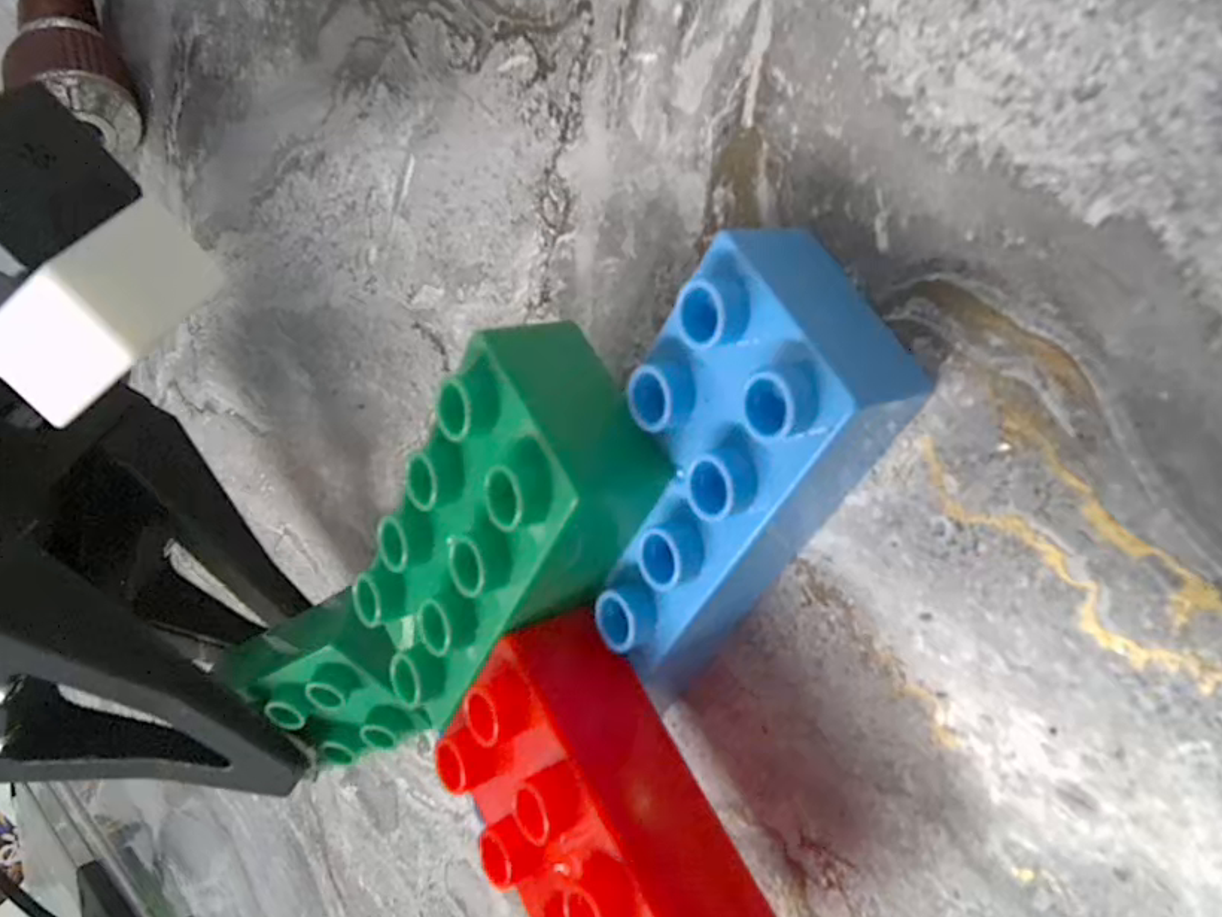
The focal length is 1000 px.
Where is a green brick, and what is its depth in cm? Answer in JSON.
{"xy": [537, 476], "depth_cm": 14.3}
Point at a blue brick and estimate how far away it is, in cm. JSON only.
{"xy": [775, 389], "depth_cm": 13.1}
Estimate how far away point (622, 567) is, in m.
0.156
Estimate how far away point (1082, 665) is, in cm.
13.1
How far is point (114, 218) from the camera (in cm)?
17.8
